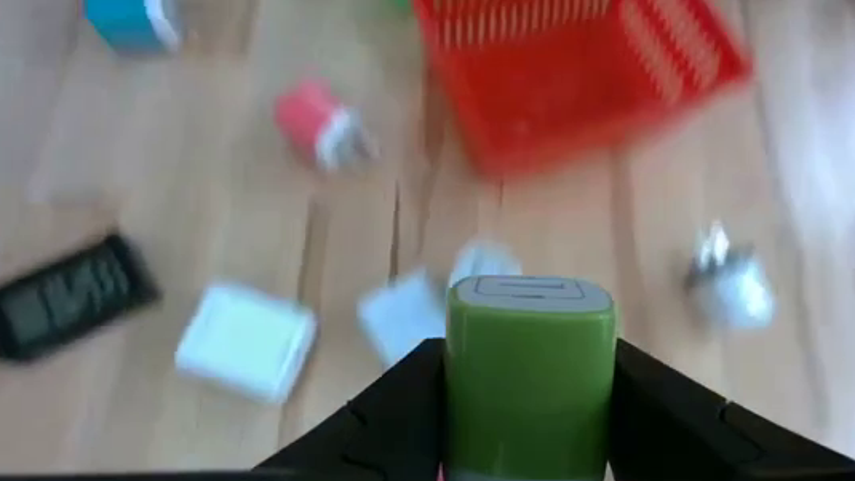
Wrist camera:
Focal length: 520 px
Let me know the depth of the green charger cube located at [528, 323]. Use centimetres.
That's 8.7 centimetres.

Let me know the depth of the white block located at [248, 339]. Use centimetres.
That's 22.5 centimetres.

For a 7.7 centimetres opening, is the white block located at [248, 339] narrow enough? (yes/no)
Yes.

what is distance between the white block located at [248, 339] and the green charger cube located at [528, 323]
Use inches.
roughly 7.0 inches

